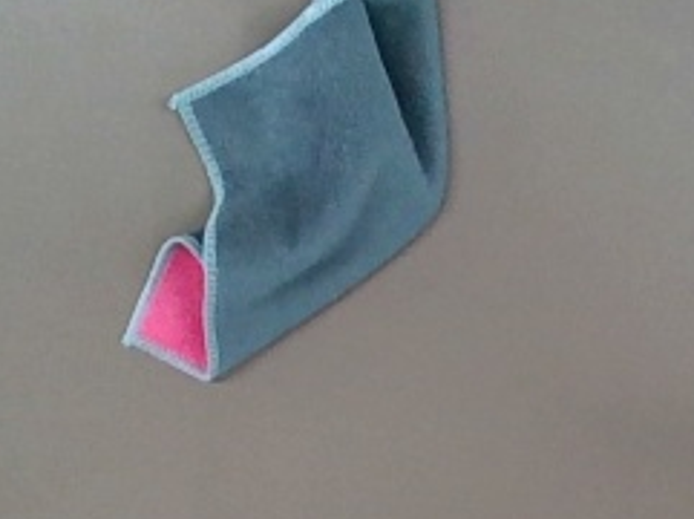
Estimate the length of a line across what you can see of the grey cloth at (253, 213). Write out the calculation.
True size ≈ 22.8 cm
Edges: (136, 347), (436, 8)
Size in pixels = sqrt((436 - 136)^2 + (347 - 8)^2) = 453 px
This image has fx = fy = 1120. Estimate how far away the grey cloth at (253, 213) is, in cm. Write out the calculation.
Depth = focal length * true size / size in pixels = 1120 * 22.8 / 453 = 56.4 cm
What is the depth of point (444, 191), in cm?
56.3
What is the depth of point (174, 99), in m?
0.547
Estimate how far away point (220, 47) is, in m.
0.546
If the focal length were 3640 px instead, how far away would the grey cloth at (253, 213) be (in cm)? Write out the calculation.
Depth = focal length * true size / size in pixels = 3640 * 22.8 / 453 = 183.2 cm
